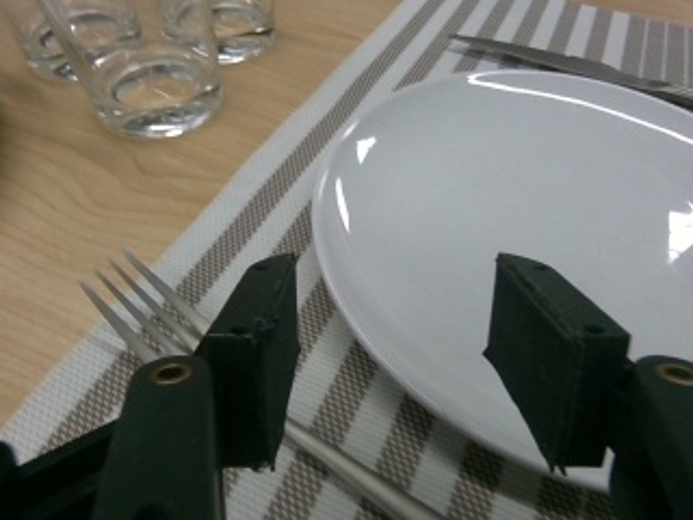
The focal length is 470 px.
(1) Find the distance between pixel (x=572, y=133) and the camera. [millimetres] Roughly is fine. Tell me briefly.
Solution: Depth: 225 millimetres.
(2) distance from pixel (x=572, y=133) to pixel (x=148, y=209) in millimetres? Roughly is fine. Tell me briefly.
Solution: Best guess: 199 millimetres.
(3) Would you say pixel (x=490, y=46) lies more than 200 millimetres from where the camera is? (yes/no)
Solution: Yes.
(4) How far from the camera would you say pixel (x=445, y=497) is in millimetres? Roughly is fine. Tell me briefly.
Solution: About 131 millimetres from the camera.
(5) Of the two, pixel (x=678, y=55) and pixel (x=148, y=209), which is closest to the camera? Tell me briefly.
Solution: Pixel (x=148, y=209) is closer.
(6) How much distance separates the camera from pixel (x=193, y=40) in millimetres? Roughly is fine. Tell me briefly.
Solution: 205 millimetres or so.
